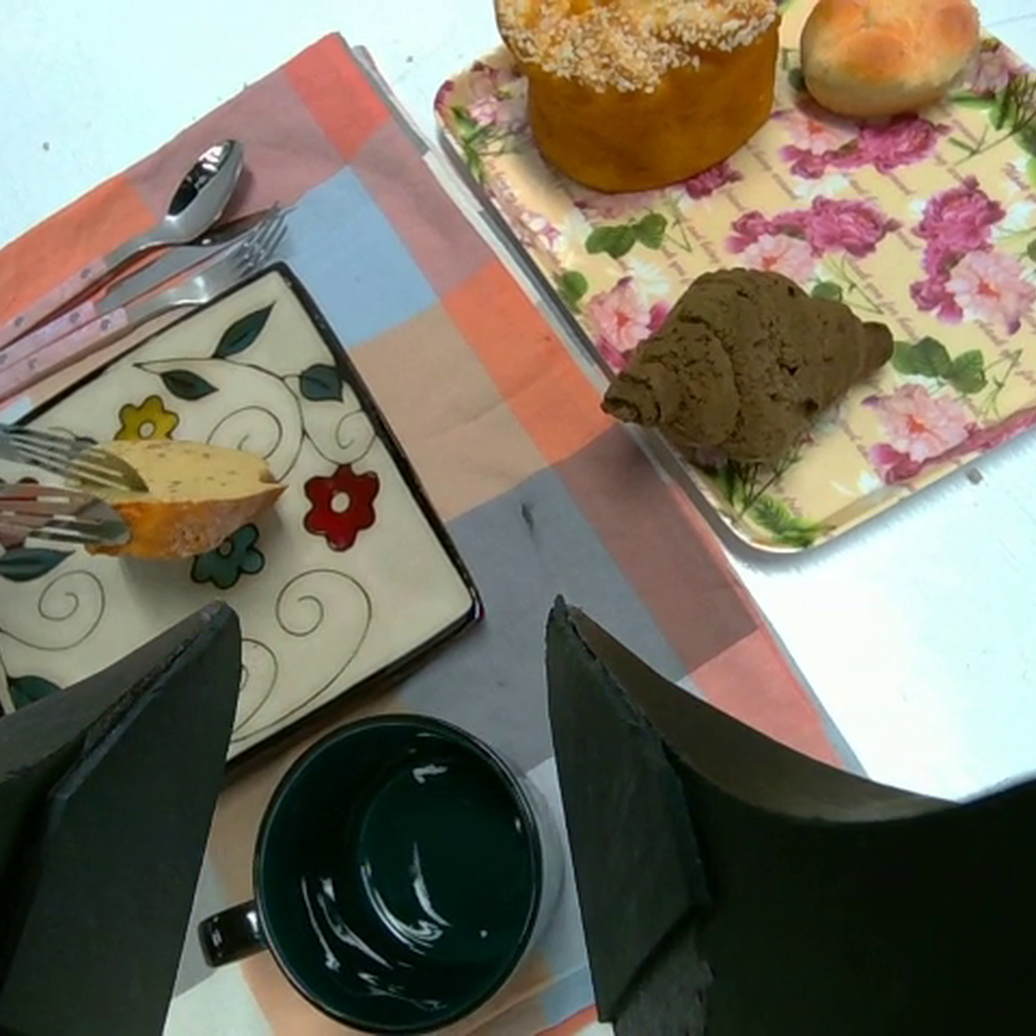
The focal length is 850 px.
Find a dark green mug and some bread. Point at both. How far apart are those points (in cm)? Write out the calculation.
Dark green mug: pixel (406, 847), depth ≈ 31.2 cm
Bread: pixel (875, 55), depth ≈ 34.5 cm
Gap across the image ≈ 36.8 cm
Depth gap = 34.5 - 31.2 = 3.3 cm
Straight-line distance = √(gap across the image² + depth gap²) = √(36.8² + 3.3²) = 36.9 cm
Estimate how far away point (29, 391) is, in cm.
45.0
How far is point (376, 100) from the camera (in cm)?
43.6
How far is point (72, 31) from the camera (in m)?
0.544
